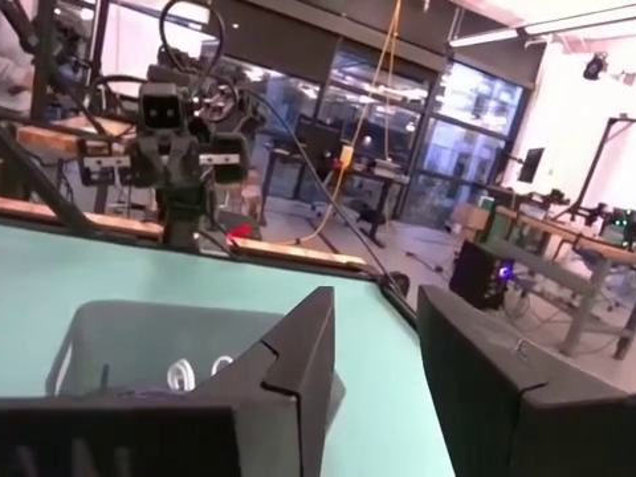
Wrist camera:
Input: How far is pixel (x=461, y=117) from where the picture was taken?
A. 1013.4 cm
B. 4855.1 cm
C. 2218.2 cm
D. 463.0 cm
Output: D
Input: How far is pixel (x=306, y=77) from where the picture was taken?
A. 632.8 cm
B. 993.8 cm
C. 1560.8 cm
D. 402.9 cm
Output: D
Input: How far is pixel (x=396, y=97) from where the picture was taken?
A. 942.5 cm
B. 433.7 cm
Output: B
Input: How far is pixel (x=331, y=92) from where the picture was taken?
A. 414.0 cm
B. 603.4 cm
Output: A
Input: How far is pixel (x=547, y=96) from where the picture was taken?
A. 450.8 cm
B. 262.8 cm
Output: A
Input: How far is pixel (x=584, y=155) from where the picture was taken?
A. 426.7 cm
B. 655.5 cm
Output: A
